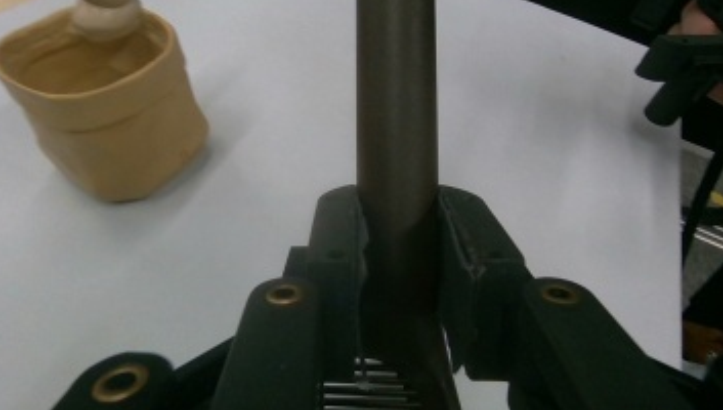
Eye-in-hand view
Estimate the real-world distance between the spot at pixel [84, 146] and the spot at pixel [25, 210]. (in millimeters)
65 mm
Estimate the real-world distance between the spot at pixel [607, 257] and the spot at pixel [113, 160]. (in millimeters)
287 mm
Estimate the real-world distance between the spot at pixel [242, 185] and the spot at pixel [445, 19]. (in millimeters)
268 mm
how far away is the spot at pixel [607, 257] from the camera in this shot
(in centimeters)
27.9 cm
